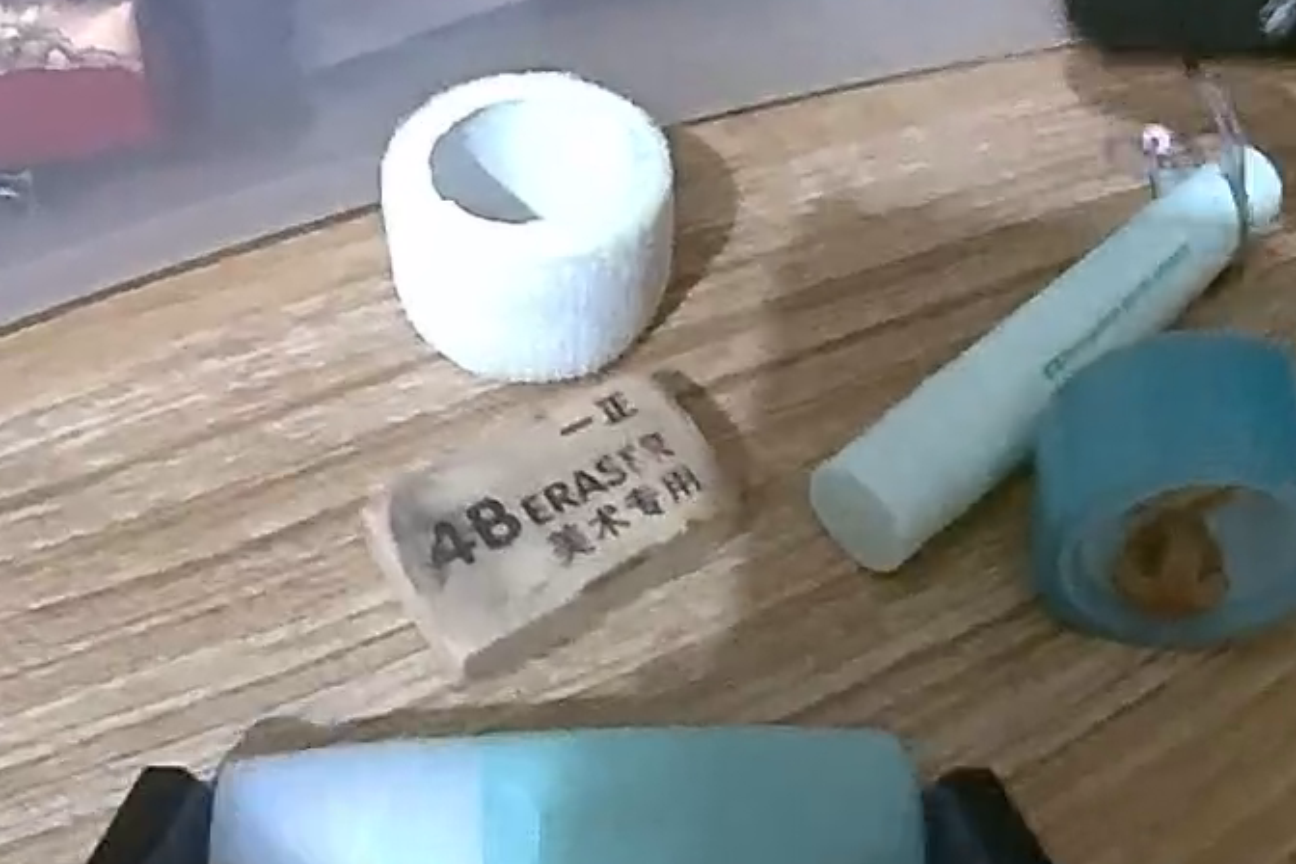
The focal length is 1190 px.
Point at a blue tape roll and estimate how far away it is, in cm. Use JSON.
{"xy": [1188, 494], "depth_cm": 11.1}
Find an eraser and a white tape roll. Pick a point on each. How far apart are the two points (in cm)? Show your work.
Eraser: pixel (562, 519), depth ≈ 13.2 cm
White tape roll: pixel (531, 238), depth ≈ 14.1 cm
Difference in the image plane ≈ 3.4 cm
Depth difference = 14.1 - 13.2 = 0.9 cm
Straight-line distance = sqrt(difference in the image plane^2 + depth difference^2) = sqrt(3.4^2 + 0.9^2) = 3.5 cm
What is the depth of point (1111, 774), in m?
0.125
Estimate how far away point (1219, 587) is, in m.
0.124
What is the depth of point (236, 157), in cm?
15.7
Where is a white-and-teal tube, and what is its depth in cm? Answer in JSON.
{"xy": [562, 855], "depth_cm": 10.2}
